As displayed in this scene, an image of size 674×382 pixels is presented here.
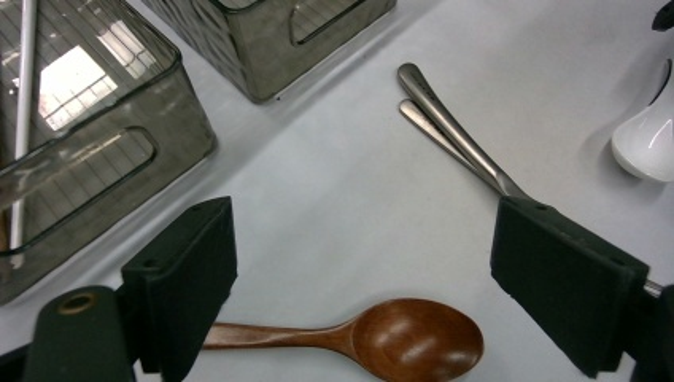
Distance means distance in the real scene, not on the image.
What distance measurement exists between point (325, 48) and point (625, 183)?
0.730 ft

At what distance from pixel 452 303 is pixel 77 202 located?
22.8 cm

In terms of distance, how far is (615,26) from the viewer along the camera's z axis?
0.924ft

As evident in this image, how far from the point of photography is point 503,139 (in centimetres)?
23.6

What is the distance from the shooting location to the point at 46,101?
232 mm

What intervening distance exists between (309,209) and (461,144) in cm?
10.7

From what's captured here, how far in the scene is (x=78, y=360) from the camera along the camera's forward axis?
4.9cm

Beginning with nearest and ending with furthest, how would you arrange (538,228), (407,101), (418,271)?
1. (538,228)
2. (418,271)
3. (407,101)

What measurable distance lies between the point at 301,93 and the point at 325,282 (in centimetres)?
13.2

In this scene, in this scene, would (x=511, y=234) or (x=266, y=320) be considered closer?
(x=511, y=234)

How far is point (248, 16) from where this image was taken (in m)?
0.173

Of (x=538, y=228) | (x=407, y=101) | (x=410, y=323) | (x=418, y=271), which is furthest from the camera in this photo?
(x=407, y=101)

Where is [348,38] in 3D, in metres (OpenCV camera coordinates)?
(0.010, -0.115, 0.259)

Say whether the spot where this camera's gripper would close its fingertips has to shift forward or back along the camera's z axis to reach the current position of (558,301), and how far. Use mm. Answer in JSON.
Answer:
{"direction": "back", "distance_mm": 36}

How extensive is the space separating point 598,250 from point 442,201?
0.150 meters

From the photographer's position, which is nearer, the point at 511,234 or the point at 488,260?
the point at 511,234

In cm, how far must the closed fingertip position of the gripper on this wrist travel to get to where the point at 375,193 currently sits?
10.6

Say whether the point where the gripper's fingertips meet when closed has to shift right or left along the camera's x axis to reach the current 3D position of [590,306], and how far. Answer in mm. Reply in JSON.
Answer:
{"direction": "right", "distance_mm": 40}

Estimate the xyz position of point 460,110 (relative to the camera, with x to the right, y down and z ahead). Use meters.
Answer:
(0.089, -0.057, 0.244)

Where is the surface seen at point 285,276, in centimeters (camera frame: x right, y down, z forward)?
(-2.8, 4.9, 19.6)

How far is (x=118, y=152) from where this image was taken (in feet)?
0.713

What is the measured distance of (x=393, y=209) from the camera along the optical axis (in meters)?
0.214

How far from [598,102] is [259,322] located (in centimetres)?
27.9

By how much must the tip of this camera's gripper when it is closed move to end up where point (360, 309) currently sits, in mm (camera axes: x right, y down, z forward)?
(3, 59, 78)

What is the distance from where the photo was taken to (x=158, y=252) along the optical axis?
2.77 inches

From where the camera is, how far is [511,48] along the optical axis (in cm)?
26.8
